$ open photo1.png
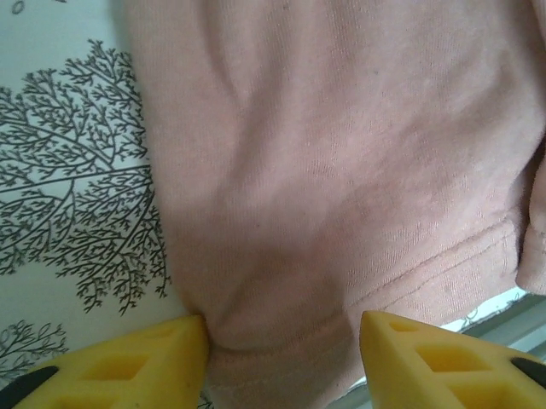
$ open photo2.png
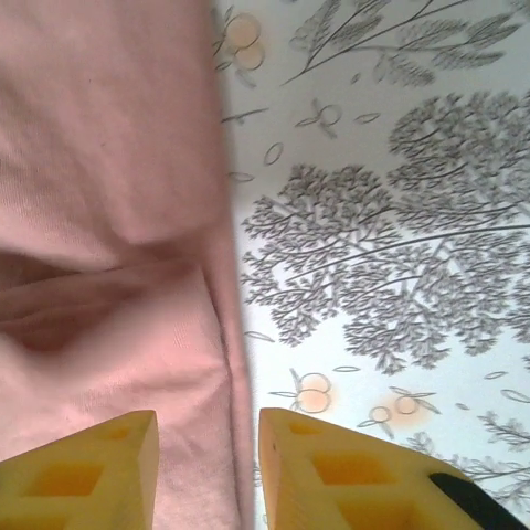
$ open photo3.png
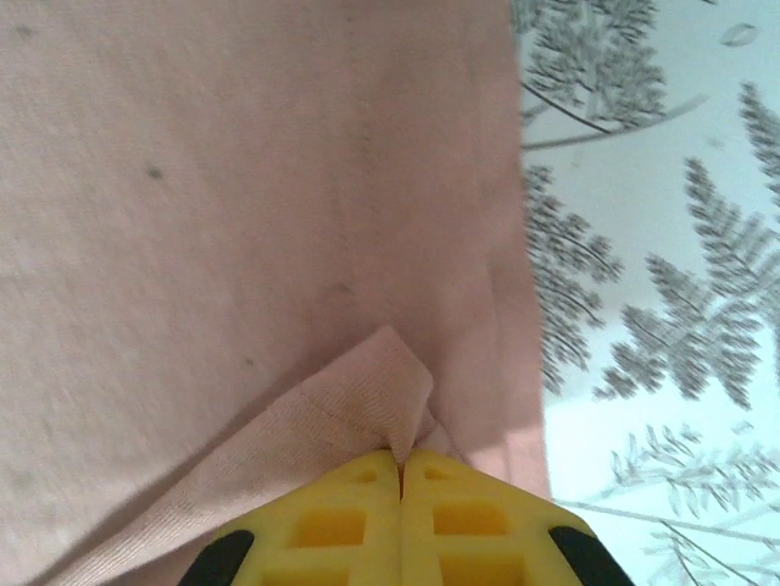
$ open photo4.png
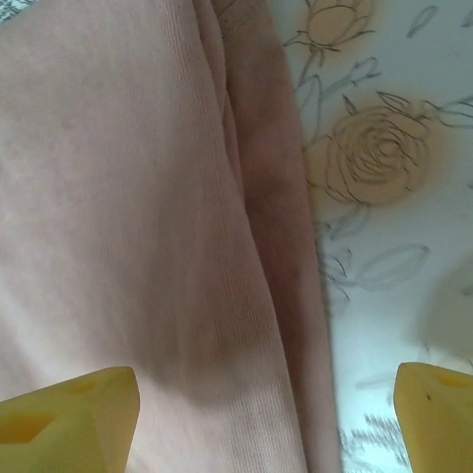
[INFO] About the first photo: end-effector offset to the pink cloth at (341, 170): right: 0.7 inches / up: 1.5 inches / forward: 1.0 inches
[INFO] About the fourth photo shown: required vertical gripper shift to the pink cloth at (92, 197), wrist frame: up: 1.3 inches
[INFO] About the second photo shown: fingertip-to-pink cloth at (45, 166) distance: 3.8 inches
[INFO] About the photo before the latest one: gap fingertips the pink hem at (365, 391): 0.7 inches
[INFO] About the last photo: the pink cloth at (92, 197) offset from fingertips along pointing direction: 1.7 inches
